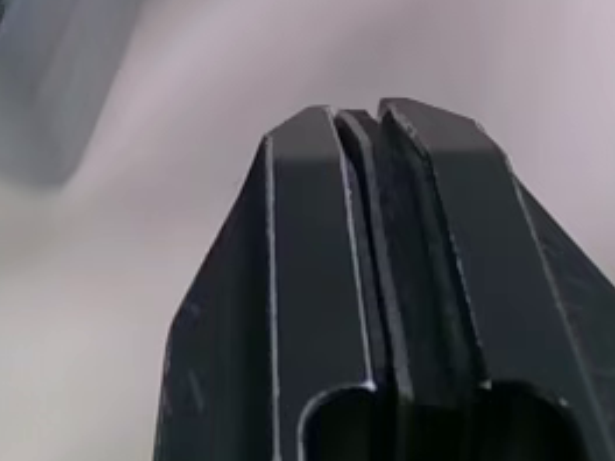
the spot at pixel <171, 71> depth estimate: 0.14m
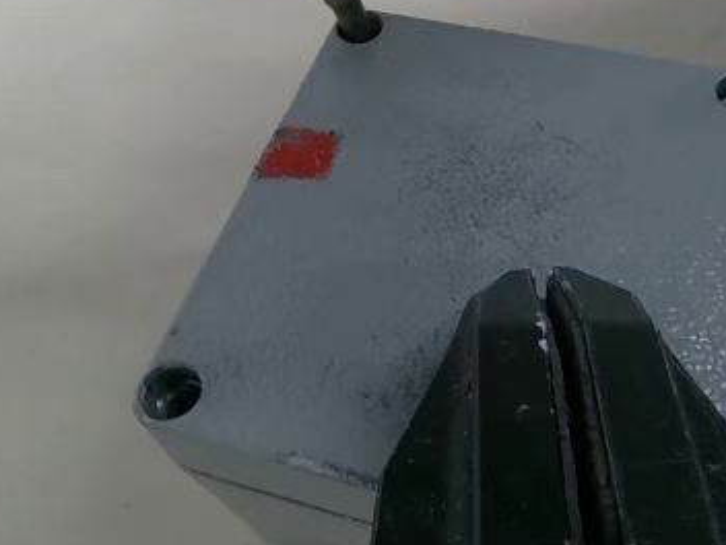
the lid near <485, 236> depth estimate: 0.11m
